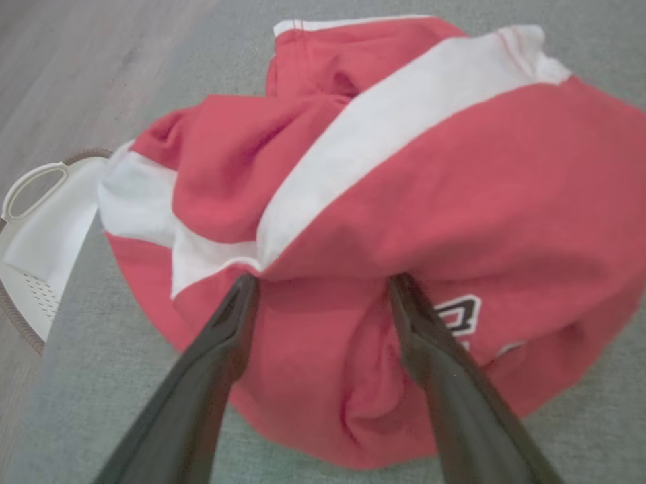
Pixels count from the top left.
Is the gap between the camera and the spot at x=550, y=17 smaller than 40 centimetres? Yes.
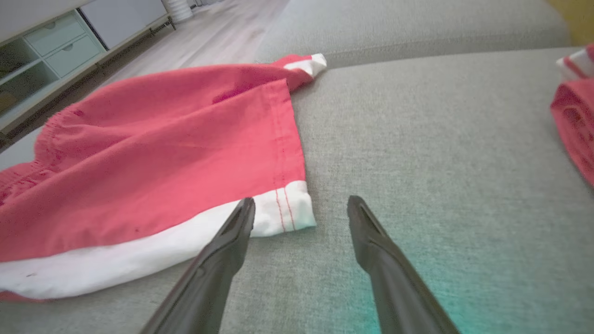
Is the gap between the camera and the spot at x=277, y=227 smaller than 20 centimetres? Yes.
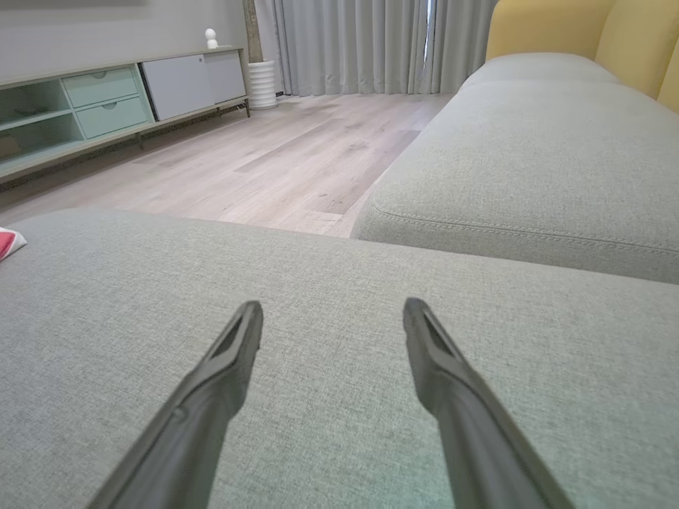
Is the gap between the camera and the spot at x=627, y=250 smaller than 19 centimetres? No.
